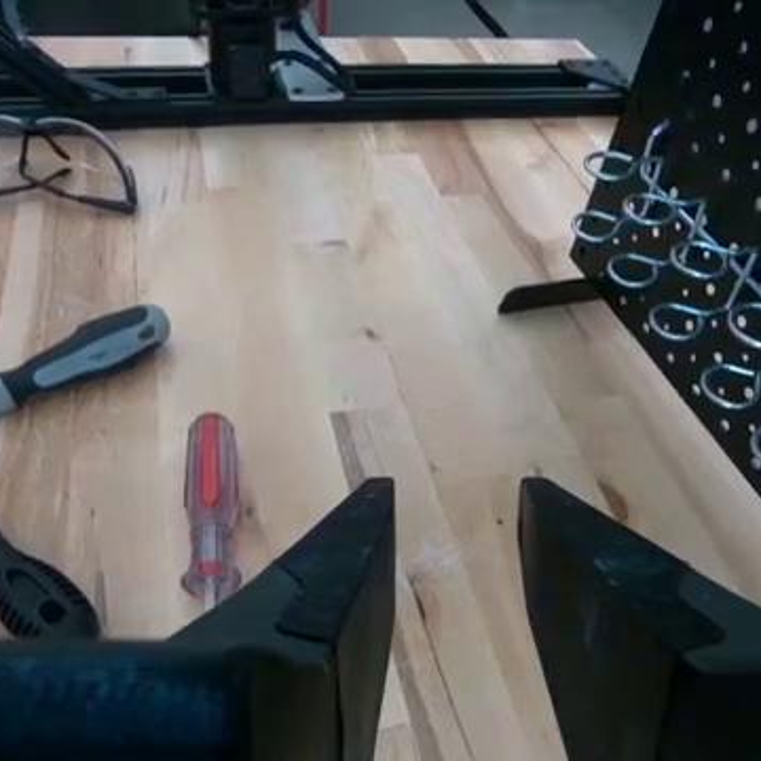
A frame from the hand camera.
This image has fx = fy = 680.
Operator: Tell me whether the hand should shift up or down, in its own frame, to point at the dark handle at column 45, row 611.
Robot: You'd move down.
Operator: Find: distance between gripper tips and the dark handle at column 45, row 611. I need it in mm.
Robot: Around 231 millimetres, I'd say.
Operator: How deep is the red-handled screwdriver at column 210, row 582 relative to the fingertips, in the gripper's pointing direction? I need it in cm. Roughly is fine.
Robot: That'd be 15 centimetres.
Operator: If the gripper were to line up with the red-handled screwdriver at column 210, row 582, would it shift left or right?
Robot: Left, no doubt.
